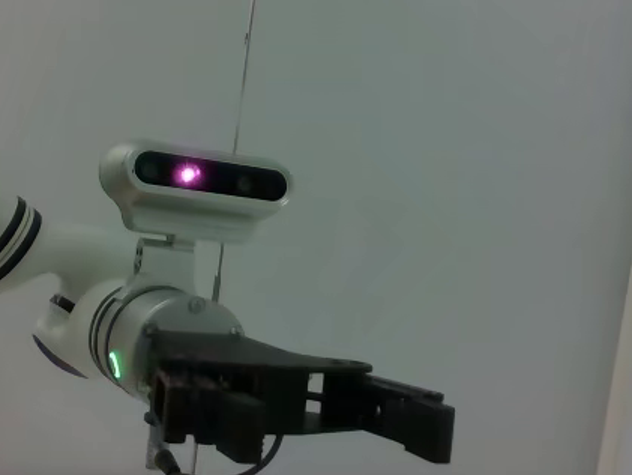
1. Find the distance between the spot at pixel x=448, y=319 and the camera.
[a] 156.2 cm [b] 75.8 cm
b
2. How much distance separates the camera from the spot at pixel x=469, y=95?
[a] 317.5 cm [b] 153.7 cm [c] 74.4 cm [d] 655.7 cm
c
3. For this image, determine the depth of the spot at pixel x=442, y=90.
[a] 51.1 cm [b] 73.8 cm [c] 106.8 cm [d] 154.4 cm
b
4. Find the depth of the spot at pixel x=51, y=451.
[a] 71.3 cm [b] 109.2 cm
a
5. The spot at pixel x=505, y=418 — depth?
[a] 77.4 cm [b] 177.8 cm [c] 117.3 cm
a
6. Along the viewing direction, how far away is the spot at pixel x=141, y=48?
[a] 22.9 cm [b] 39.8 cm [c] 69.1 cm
c
